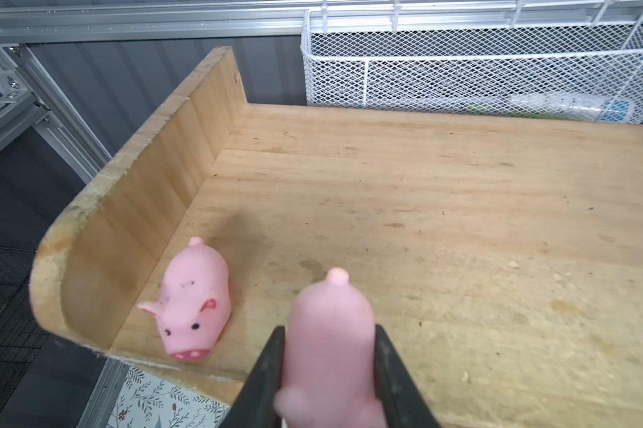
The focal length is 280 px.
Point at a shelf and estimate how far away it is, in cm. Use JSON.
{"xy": [444, 215], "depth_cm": 17.4}
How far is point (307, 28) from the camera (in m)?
0.311
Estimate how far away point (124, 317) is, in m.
0.141
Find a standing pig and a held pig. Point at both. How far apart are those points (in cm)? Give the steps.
Standing pig: pixel (193, 303), depth ≈ 12.0 cm
Held pig: pixel (331, 308), depth ≈ 8.0 cm
Offset in the image plane ≈ 6.1 cm
Depth offset = 12.0 - 8.0 = 4.0 cm
Total distance = √(offset in the image plane² + depth offset²) = √(6.1² + 4.0²) = 7.3 cm
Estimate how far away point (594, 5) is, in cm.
31.8
